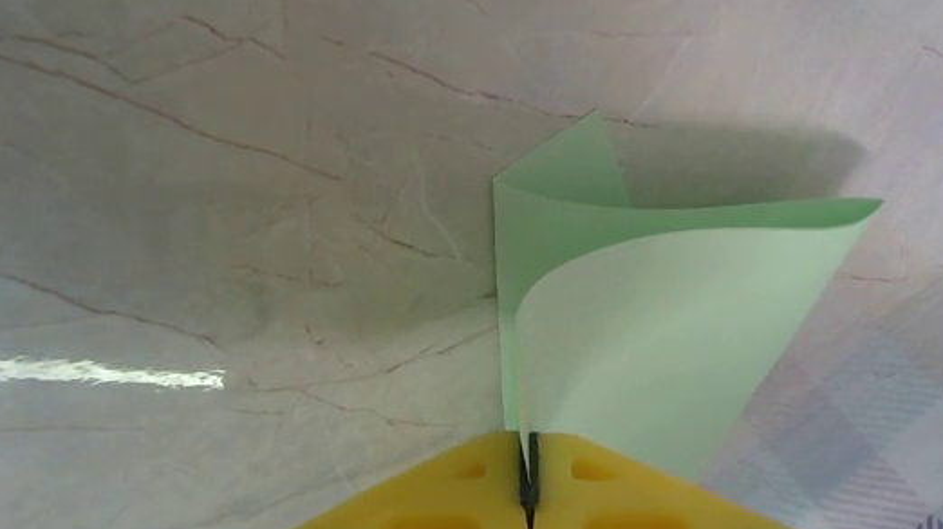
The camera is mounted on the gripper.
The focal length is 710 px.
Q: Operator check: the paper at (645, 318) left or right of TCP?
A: For the paper at (645, 318), it's right.
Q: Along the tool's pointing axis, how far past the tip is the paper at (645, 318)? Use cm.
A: 4.4 centimeters.
